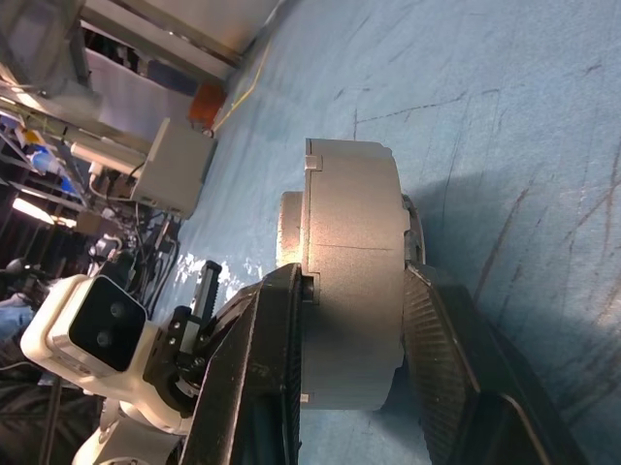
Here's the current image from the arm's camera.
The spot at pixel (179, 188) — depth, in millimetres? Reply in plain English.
The camera sees the spot at pixel (179, 188) at a depth of 809 mm.
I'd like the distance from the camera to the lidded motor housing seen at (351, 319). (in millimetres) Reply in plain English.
The lidded motor housing seen at (351, 319) appears at a camera distance of 92 mm.
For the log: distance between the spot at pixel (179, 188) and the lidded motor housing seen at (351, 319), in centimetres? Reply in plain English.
The segment joining the spot at pixel (179, 188) and the lidded motor housing seen at (351, 319) has a length of 77.8 cm.
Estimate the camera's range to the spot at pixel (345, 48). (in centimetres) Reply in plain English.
The spot at pixel (345, 48) lies at roughly 32.3 cm from the camera.
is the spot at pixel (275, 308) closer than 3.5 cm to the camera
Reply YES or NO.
NO
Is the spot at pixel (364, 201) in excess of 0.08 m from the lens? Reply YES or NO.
YES
